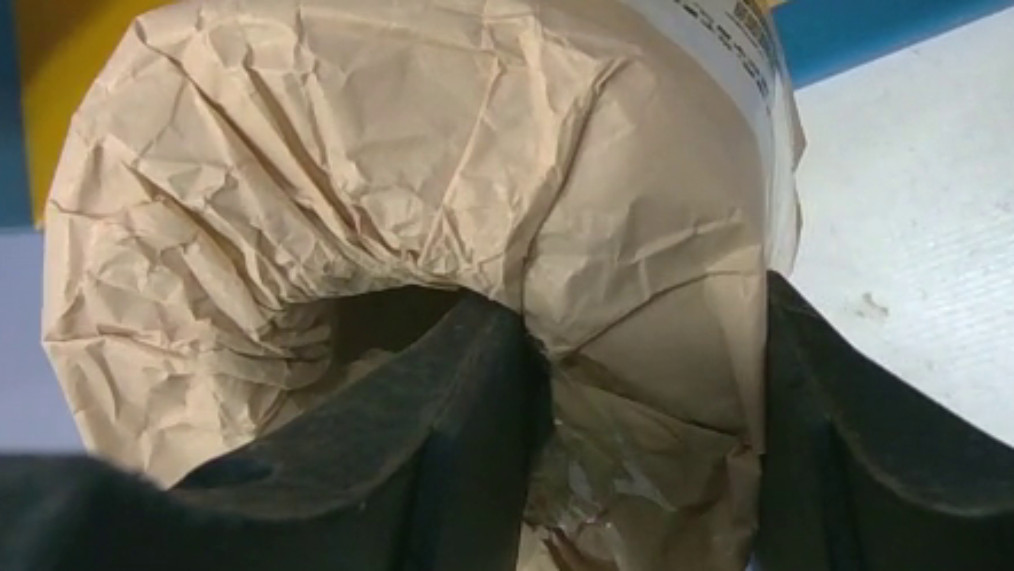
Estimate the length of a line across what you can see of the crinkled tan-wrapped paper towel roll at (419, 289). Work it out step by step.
True size ~ 9.1 cm
Opposite edges: (46, 235), (764, 339)
Size in pixels = sqrt((764 - 46)**2 + (339 - 235)**2) = 725 px
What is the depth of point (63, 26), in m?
0.438
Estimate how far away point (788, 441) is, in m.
0.085
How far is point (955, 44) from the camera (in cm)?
46.4
